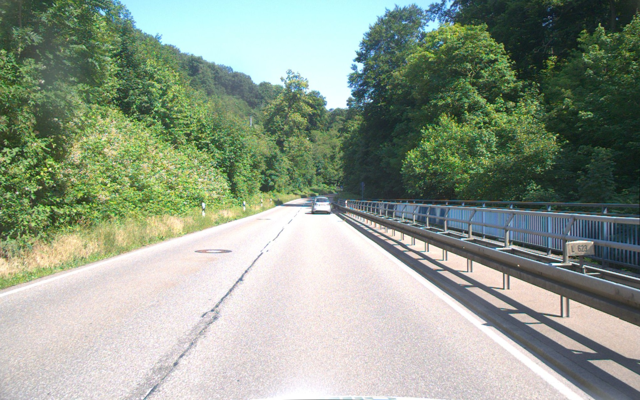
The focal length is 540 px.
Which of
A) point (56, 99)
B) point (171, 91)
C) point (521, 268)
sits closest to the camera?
point (521, 268)

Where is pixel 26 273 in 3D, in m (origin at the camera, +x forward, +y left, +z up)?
(9.86, 5.47, -1.35)

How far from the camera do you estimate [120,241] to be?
51.0 ft

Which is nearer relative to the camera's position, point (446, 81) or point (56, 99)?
point (56, 99)

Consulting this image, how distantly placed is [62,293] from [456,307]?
244 inches

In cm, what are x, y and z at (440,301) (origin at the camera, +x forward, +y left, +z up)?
(815, -175, -151)

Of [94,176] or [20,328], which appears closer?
[20,328]

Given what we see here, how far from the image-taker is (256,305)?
25.6 ft

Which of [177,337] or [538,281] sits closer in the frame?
[177,337]

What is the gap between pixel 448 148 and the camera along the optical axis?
120ft

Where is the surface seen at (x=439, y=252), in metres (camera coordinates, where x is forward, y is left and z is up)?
(14.26, -3.02, -1.40)

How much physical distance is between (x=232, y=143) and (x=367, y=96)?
118 feet

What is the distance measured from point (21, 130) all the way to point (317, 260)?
7.07 meters

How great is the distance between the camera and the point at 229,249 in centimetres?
1607

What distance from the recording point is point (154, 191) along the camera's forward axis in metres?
23.4

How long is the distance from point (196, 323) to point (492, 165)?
26.3 metres

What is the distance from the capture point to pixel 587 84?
37.6 m

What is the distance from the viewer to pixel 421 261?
1242 cm

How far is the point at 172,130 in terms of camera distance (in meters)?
38.4

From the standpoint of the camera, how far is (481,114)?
1660 inches

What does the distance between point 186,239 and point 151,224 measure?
134 centimetres

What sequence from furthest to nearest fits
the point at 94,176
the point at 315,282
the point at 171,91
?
the point at 171,91
the point at 94,176
the point at 315,282

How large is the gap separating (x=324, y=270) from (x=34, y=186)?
674cm
